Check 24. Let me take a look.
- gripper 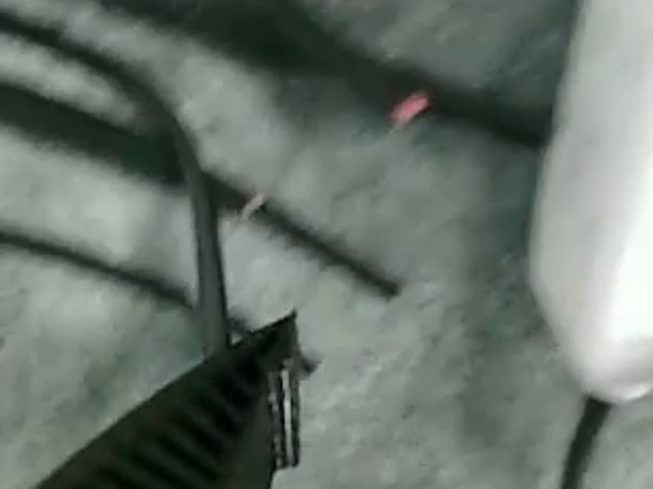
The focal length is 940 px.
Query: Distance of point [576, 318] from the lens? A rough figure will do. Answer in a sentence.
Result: The depth of point [576, 318] is 5 inches.
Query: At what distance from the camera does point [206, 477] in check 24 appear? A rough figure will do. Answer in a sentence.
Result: The depth of point [206, 477] in check 24 is 4 inches.
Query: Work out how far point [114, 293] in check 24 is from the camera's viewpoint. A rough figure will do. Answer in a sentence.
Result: Point [114, 293] in check 24 lies at roughly 6 inches from the camera.
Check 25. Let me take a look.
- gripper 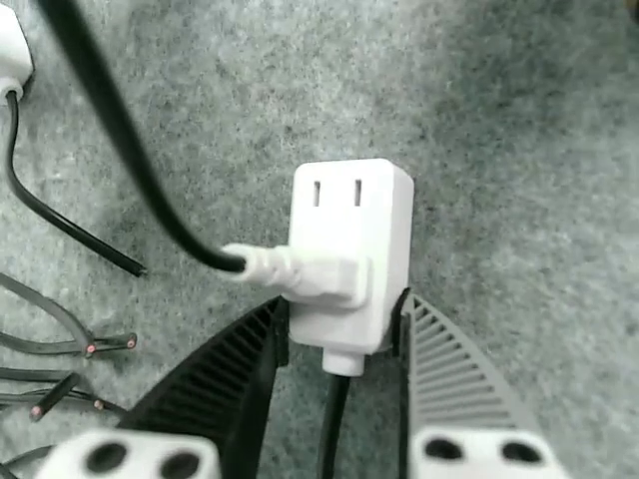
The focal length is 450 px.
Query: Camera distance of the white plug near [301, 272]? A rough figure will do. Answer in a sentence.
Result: The camera is separated from the white plug near [301, 272] by 4 inches.
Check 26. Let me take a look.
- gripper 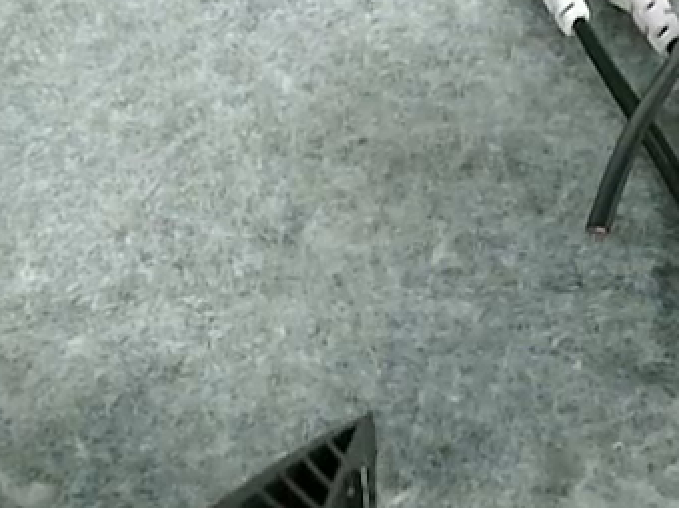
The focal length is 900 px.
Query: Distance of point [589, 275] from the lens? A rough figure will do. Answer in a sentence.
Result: From the viewpoint of this photo, point [589, 275] is 8 inches away.
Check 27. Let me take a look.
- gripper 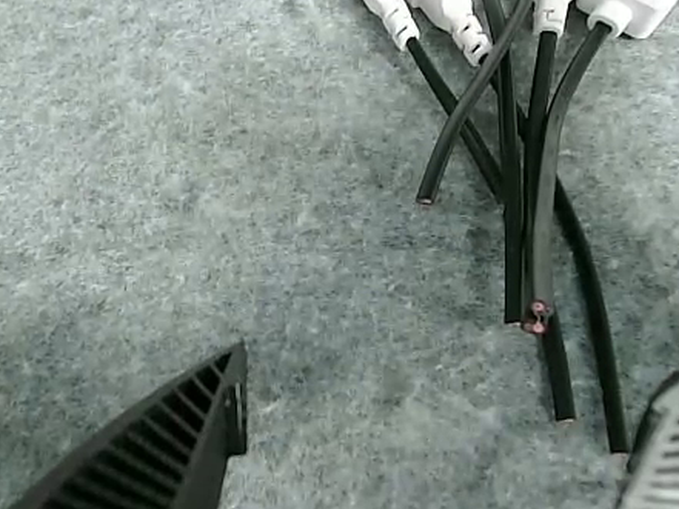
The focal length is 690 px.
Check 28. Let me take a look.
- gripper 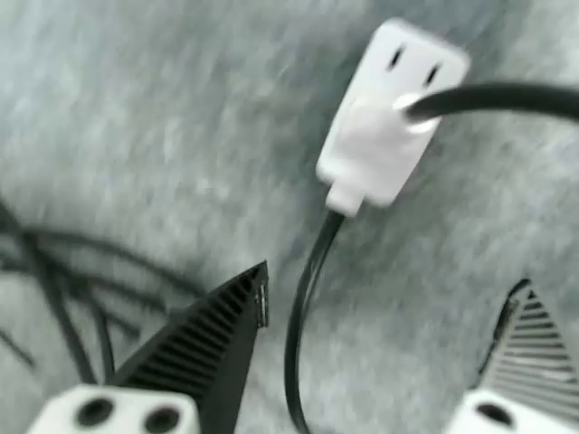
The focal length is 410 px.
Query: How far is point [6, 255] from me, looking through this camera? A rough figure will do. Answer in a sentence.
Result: Point [6, 255] has a depth from the camera of 7 inches.
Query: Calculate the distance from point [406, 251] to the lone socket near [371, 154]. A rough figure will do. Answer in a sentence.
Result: The lone socket near [371, 154] lies at a distance from point [406, 251] of about 2 inches.
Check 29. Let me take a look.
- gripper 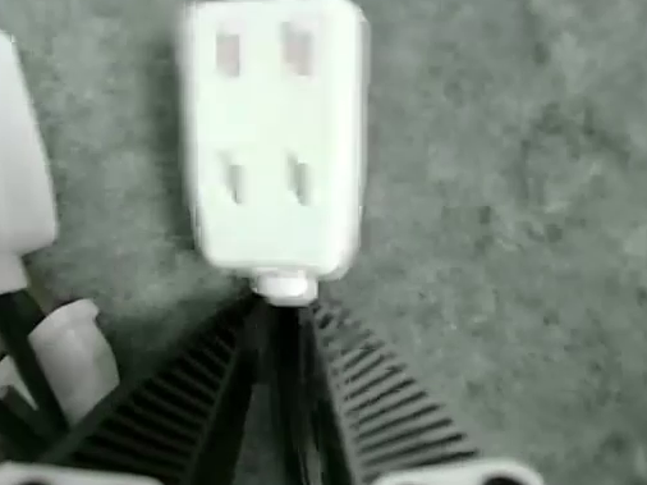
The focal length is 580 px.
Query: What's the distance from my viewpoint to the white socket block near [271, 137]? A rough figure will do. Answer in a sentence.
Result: The white socket block near [271, 137] sits 4 inches from the camera.
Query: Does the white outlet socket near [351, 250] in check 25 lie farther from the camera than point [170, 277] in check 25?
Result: no
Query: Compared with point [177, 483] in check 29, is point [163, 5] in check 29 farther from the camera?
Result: yes
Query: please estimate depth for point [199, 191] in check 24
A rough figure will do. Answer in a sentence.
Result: Relative to the camera, point [199, 191] in check 24 sits at a depth of 6 inches.
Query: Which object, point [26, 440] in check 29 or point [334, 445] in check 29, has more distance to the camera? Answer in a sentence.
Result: Between point [26, 440] in check 29 and point [334, 445] in check 29, the object deeper in the scene is point [26, 440] in check 29.
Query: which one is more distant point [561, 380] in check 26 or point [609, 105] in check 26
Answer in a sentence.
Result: Of the pair point [561, 380] in check 26 and point [609, 105] in check 26, the one farther out is point [609, 105] in check 26.
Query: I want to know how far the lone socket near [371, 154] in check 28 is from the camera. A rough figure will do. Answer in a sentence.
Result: From the lens, the lone socket near [371, 154] in check 28 is about 5 inches away.
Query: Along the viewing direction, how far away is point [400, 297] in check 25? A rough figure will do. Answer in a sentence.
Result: The distance from the camera to point [400, 297] in check 25 is 5 inches.
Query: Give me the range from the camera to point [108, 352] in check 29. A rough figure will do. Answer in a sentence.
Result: In camera coordinates, point [108, 352] in check 29 has a depth of 4 inches.
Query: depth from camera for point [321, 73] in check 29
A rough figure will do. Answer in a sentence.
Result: Point [321, 73] in check 29 appears at a camera distance of 4 inches.
